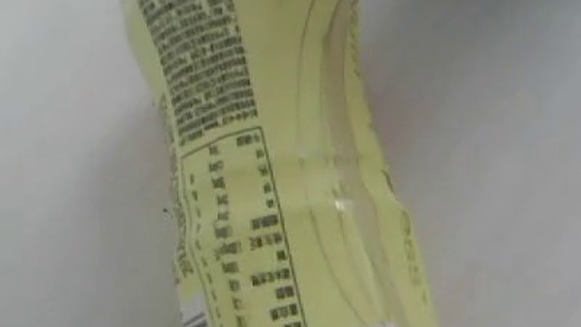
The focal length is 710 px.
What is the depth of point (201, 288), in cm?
15.6
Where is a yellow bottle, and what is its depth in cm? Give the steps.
Pixel: (301, 317)
Opposite edges: (182, 322), (426, 276)
Span in the image = √((426 − 182)² + (322 − 276)²) = 248 px
Real span ≈ 5.7 cm
Depth = focal length × real span / span in the image = 710 × 5.7 / 248 = 16.3 cm
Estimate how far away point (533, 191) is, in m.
0.222
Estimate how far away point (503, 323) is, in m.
0.214
